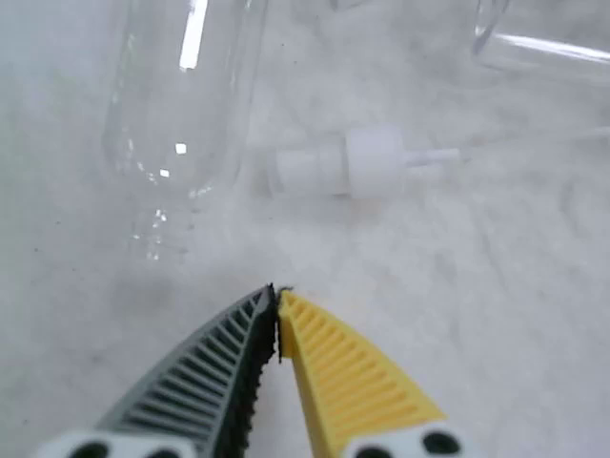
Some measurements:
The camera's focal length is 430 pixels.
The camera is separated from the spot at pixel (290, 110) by 16.0 centimetres.
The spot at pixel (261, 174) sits 15.8 centimetres from the camera.
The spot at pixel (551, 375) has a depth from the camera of 13.6 centimetres.
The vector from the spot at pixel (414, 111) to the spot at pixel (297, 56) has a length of 4.8 centimetres.
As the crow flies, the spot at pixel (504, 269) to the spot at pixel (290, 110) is 9.3 centimetres.
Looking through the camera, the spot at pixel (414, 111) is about 15.5 centimetres away.
